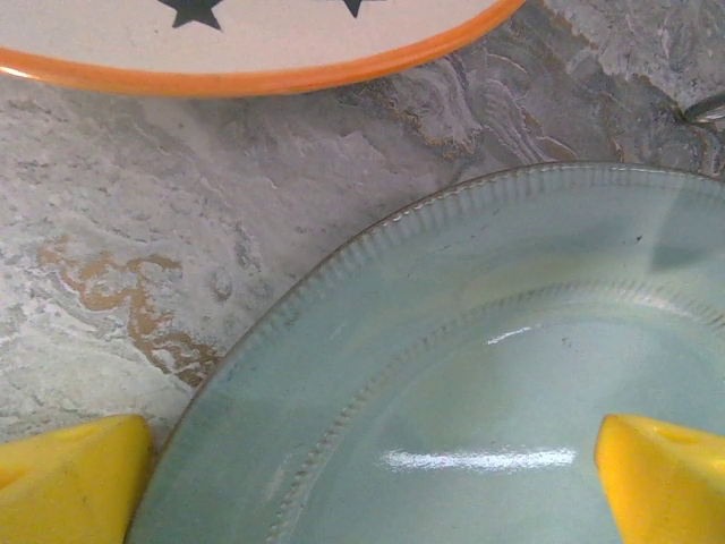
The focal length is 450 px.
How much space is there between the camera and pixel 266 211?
4.20 inches

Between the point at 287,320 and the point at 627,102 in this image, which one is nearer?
the point at 287,320

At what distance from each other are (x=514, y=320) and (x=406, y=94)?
0.066 m

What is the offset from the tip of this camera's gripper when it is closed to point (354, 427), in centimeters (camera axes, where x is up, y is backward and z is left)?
(-0.2, -1.3, 0.5)

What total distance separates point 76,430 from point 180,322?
0.095ft

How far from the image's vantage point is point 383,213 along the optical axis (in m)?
0.117

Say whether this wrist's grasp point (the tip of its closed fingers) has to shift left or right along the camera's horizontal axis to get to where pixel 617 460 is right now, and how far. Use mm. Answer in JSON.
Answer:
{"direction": "right", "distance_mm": 47}

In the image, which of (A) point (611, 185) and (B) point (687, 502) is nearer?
(B) point (687, 502)

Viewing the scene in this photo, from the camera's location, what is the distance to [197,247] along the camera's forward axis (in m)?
0.102

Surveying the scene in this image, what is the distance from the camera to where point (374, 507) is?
0.367ft

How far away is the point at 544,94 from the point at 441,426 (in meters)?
0.101

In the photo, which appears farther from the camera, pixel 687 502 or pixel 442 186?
pixel 442 186

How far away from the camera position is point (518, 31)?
0.128m

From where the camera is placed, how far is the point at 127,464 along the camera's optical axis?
8.5cm

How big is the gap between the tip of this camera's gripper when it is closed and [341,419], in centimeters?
1.3

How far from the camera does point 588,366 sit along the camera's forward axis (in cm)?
12.7

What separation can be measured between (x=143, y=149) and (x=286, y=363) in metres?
0.056

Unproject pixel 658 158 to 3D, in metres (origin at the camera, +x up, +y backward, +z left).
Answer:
(0.039, -0.150, -0.099)

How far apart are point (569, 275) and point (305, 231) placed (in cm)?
6.9

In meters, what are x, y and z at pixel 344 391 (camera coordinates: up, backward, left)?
(-0.027, -0.102, 0.005)

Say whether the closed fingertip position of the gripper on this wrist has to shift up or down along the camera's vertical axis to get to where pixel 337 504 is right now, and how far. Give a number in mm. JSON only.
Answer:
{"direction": "down", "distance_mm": 22}

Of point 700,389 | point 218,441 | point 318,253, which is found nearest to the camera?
point 218,441

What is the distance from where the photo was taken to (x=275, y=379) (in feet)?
0.306

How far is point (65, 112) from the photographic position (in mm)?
92

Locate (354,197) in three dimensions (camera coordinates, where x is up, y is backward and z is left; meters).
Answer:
(0.019, -0.114, 0.004)

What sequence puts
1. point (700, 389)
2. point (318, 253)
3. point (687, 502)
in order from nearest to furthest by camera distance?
1. point (687, 502)
2. point (318, 253)
3. point (700, 389)

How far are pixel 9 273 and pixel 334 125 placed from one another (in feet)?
0.255
